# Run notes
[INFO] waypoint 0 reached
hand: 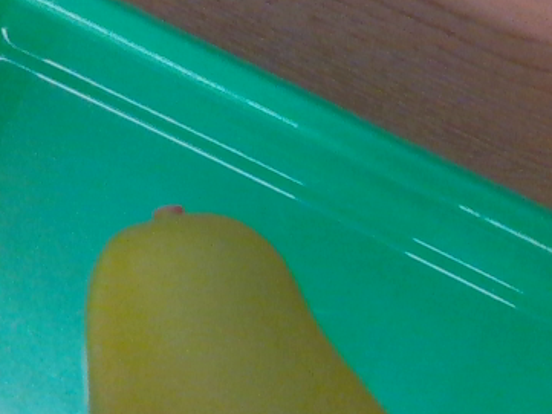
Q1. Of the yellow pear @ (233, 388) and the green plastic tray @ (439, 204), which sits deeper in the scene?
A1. the green plastic tray

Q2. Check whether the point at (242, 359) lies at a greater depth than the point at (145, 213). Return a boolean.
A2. false

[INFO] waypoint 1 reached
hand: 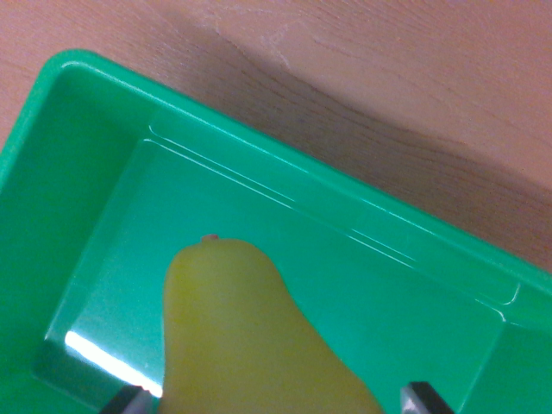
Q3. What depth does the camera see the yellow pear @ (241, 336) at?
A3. 11.9 cm

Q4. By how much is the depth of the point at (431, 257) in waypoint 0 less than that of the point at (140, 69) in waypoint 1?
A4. 6.7 cm

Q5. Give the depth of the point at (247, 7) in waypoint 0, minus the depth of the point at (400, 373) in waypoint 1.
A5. -5.8 cm

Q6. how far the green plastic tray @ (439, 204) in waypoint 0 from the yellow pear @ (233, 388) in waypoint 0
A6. 14.9 cm

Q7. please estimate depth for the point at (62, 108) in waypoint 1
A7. 34.6 cm

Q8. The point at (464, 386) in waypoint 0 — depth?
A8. 39.1 cm

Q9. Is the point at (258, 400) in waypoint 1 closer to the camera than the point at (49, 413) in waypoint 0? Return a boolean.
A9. true

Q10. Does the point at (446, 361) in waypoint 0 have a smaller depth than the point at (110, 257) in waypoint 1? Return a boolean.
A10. true

